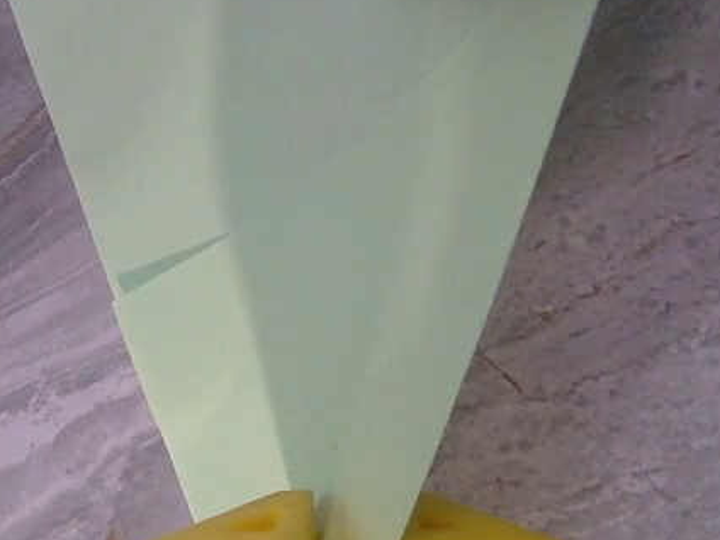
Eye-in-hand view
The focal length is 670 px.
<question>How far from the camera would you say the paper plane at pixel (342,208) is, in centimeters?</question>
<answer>The paper plane at pixel (342,208) has a depth from the camera of 11.0 centimeters.</answer>
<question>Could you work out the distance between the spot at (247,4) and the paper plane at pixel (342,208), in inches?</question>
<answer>The direct distance between the spot at (247,4) and the paper plane at pixel (342,208) works out to 1.6 inches.</answer>
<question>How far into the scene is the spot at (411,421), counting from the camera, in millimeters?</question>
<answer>Relative to the camera, the spot at (411,421) sits at a depth of 105 millimeters.</answer>
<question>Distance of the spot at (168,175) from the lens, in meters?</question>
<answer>From the lens, the spot at (168,175) is about 0.116 meters away.</answer>
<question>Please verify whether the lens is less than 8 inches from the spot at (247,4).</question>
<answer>yes</answer>
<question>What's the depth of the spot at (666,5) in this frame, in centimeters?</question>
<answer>The camera is separated from the spot at (666,5) by 10.5 centimeters.</answer>
